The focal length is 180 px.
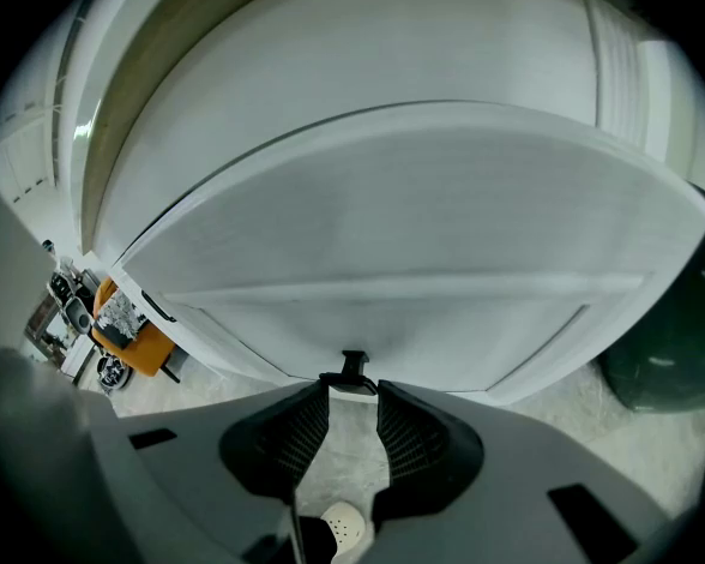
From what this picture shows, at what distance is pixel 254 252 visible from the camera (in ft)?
0.274

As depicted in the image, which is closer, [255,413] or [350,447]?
[255,413]

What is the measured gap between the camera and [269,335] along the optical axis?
0.122 metres

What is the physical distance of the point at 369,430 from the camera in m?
0.451

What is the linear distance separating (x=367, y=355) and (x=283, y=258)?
8.1 centimetres

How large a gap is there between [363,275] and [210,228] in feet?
0.270

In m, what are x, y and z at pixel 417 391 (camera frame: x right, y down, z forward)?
(0.033, 0.055, 0.079)

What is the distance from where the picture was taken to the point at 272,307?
0.105 m

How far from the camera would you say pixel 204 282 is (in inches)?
4.17

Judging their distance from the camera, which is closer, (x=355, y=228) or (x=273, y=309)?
(x=355, y=228)

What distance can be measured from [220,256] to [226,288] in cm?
2.4

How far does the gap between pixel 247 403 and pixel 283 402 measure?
16 millimetres

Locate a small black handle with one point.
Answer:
[353,371]

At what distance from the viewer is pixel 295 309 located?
10.2 cm

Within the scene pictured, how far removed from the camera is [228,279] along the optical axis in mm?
100

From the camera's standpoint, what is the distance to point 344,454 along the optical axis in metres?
0.409

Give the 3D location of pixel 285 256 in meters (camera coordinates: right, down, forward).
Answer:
(-0.031, -0.012, 0.082)

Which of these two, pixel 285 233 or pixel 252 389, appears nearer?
pixel 285 233
